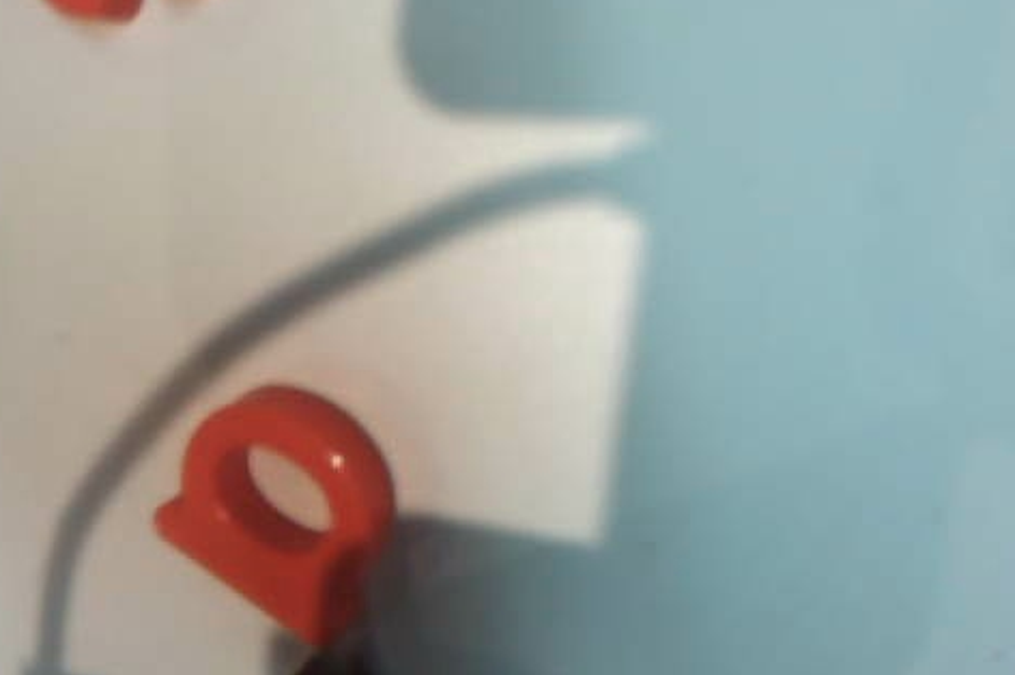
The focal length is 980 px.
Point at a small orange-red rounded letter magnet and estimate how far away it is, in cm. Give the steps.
Pixel: (302, 575)
Endpoints: (195, 432), (374, 562)
Size in the image = √((374 − 195)² + (562 − 432)²) = 221 px
Physical size ≈ 2.3 cm
Distance = focal length × physical size / size in the image = 980 × 2.3 / 221 = 10.2 cm
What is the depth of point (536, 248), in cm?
8.8
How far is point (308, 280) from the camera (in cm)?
9.7
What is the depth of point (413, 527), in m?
0.098
